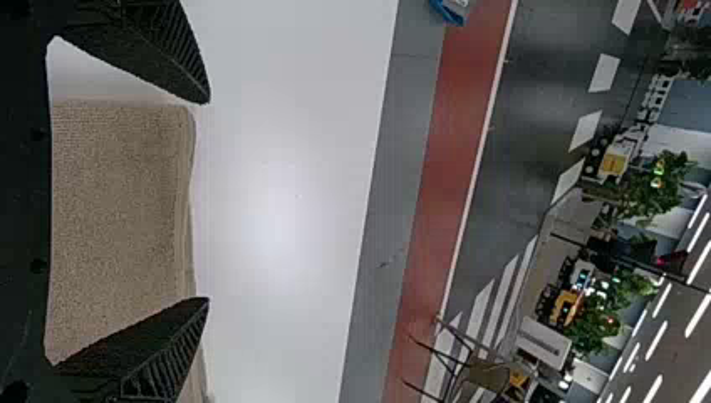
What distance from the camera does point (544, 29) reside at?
3206 mm

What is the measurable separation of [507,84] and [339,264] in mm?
2969

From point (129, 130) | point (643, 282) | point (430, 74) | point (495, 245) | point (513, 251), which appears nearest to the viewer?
point (129, 130)

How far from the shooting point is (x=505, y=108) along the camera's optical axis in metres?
3.112

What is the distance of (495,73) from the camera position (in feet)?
8.888

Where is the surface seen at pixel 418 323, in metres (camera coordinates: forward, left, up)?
(3.237, -0.560, -1.099)

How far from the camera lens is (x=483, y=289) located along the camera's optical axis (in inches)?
183.72

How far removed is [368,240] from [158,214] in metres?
1.847

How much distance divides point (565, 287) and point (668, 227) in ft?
11.182

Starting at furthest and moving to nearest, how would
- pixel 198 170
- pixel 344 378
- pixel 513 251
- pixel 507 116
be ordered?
pixel 513 251 → pixel 507 116 → pixel 344 378 → pixel 198 170

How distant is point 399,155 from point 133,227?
1.865 metres

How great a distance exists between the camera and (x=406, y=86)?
1.895m

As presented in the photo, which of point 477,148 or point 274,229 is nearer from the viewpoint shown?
point 274,229

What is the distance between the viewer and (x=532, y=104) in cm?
369.5

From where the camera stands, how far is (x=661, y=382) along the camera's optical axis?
7540 mm

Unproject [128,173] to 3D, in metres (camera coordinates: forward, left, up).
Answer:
(0.262, 0.165, 0.019)

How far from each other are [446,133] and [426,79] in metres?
0.513

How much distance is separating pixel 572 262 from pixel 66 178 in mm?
11641

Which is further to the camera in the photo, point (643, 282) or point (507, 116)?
point (643, 282)

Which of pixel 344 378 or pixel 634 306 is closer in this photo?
pixel 344 378

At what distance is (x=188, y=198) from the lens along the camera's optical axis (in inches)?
12.21

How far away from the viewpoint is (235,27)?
11.51 inches

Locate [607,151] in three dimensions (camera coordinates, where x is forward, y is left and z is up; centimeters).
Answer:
(754.4, -528.7, 100.8)
